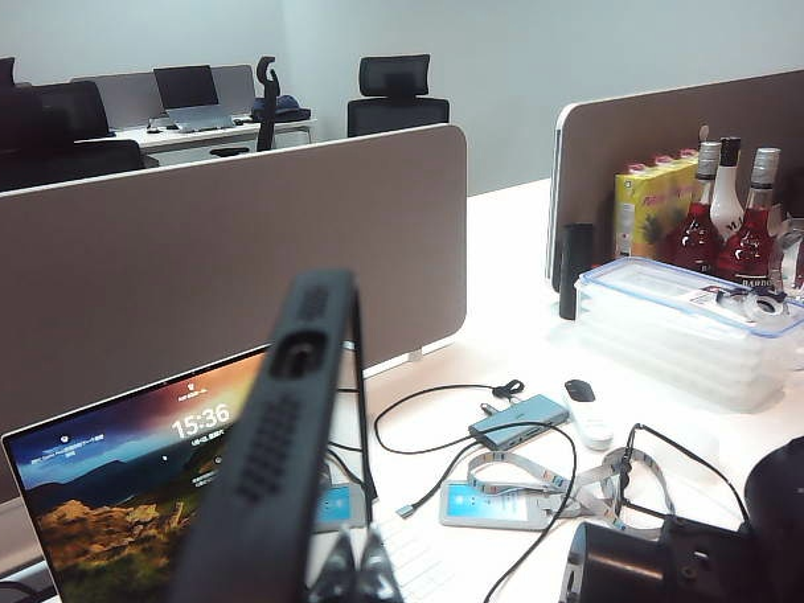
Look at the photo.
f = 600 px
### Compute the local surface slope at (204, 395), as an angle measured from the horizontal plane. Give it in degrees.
69 degrees.

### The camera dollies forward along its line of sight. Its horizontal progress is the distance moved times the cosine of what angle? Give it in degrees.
23 degrees.

